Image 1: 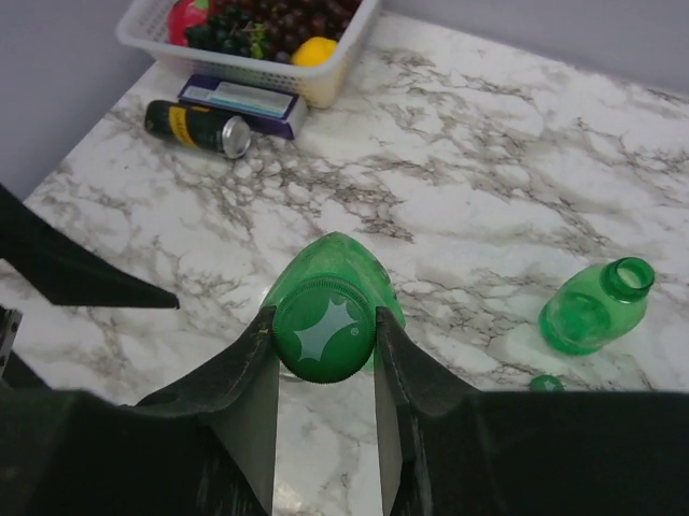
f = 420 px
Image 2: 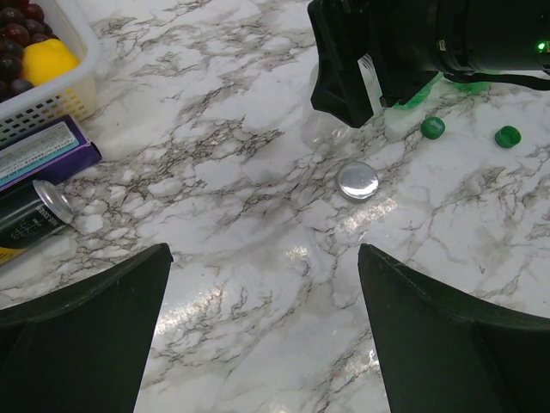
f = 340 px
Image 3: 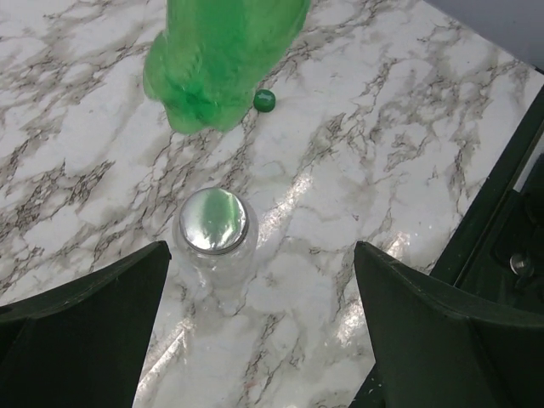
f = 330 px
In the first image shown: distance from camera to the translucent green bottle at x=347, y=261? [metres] 0.161
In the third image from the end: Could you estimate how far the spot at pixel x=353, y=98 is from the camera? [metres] 0.598
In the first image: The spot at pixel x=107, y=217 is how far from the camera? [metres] 0.592
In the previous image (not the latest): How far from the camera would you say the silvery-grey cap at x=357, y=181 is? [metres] 0.425
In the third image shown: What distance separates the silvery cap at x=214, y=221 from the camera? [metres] 0.253
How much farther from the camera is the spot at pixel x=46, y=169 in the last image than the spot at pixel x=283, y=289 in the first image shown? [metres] 0.238
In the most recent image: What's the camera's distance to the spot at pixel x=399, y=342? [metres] 0.098
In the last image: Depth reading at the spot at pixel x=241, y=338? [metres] 0.345
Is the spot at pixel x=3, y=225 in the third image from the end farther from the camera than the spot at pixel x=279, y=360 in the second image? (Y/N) N.
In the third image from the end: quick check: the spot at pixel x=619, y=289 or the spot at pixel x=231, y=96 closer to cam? spot at pixel x=619, y=289
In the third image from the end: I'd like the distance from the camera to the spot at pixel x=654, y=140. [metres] 0.492
